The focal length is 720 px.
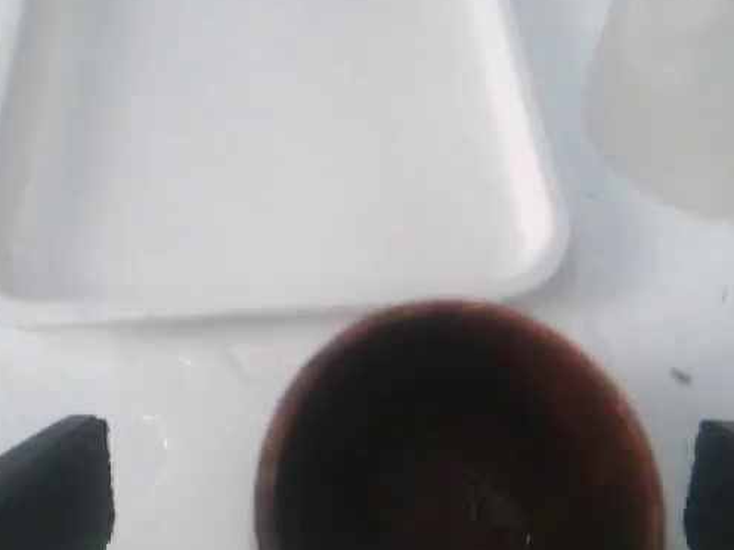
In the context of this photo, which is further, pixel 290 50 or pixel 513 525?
pixel 290 50

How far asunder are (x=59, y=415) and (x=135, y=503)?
34 mm

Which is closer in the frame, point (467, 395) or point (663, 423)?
point (467, 395)

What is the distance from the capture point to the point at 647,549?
12.0 centimetres

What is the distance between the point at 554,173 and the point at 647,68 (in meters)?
0.04

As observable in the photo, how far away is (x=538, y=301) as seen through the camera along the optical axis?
227 mm

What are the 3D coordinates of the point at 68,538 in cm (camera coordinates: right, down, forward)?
(-4.2, 3.8, 10.7)

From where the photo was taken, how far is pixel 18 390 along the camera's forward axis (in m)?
0.21

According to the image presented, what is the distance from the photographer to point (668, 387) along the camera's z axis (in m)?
0.22

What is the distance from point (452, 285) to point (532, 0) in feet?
0.48

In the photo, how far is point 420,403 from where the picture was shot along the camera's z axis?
16.4 centimetres

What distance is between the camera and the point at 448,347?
5.71 inches

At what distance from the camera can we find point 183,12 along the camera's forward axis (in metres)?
0.29

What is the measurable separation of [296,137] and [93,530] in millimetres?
170

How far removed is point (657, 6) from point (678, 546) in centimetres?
15.3

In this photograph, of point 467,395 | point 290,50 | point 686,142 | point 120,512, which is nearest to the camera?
point 467,395

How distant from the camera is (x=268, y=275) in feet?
0.76

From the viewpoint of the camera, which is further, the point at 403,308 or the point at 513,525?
the point at 513,525

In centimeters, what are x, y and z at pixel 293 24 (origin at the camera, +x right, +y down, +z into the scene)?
(-2.9, -9.9, 28.8)

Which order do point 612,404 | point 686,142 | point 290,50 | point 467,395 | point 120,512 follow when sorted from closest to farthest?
point 612,404
point 467,395
point 120,512
point 686,142
point 290,50

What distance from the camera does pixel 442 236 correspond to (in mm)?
237

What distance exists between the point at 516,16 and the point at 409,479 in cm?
20.0

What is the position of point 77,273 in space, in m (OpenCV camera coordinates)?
(-0.089, -0.001, 0.229)
